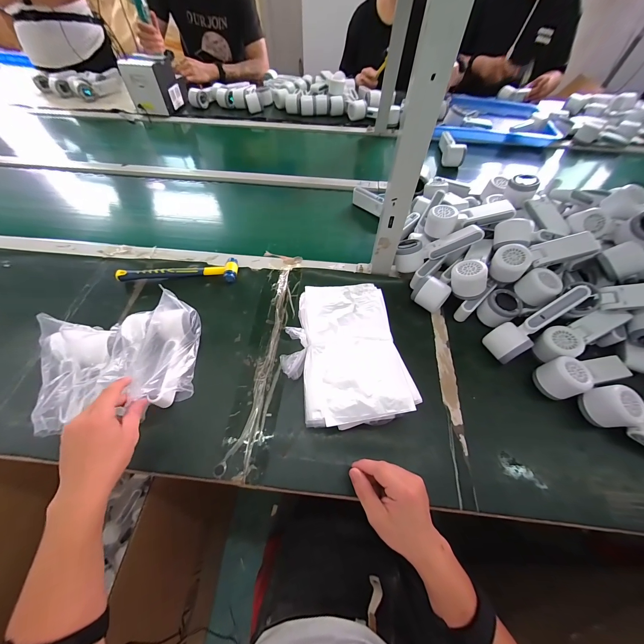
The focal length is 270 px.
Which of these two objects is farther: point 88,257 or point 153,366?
point 88,257

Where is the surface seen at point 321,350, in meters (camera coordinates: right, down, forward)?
(-0.001, 0.045, 0.432)

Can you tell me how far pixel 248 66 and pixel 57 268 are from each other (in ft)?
3.800

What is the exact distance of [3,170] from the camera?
1.443 metres

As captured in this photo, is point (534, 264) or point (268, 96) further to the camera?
point (268, 96)

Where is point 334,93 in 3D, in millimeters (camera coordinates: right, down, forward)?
(46, -859, 1017)

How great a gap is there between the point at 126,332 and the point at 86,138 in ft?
5.453

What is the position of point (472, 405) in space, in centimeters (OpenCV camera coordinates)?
(25.0, 13.7, 44.8)

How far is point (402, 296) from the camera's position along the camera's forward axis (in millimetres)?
566

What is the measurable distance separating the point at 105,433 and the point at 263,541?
0.884 m

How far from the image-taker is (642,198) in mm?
492

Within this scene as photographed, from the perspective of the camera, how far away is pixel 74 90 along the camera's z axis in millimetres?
1077

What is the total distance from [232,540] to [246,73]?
1.813m

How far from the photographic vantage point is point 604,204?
21.12 inches

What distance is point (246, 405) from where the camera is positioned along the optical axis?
0.440m

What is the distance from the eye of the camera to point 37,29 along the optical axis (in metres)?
1.084

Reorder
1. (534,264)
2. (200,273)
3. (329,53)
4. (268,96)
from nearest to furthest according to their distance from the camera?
(534,264) < (200,273) < (268,96) < (329,53)

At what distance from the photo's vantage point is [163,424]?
47.5 cm

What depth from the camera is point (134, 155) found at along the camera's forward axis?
1.553 meters

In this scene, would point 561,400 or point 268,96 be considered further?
point 268,96

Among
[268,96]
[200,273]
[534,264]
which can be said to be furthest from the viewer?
[268,96]

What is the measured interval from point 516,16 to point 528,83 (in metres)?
0.279

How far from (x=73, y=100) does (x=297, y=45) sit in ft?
5.723
